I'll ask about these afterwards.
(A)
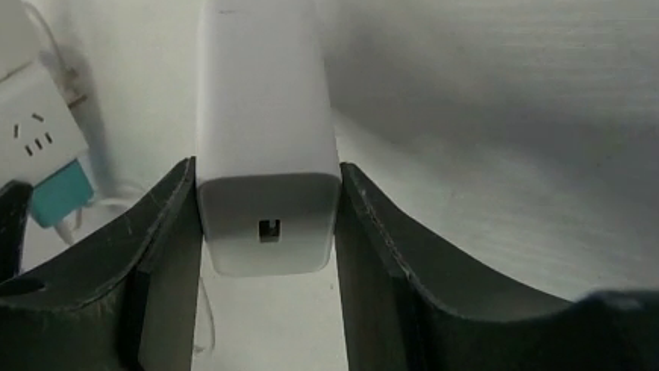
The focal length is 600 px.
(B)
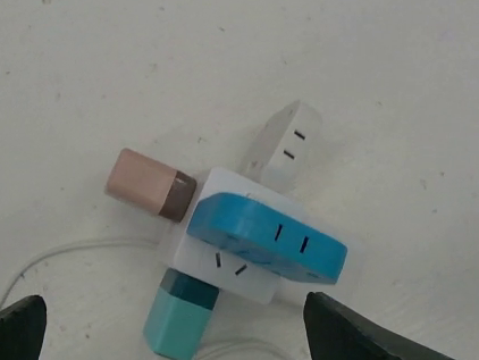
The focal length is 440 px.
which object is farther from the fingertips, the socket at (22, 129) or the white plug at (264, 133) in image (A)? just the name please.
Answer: socket
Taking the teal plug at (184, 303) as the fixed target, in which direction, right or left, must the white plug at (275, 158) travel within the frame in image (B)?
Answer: left
